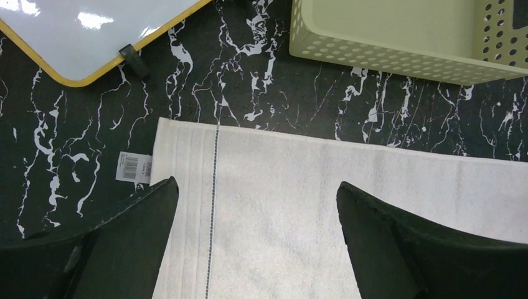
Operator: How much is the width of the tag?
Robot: 3.4 cm.
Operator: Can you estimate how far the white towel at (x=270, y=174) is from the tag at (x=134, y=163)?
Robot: 14.9 cm.
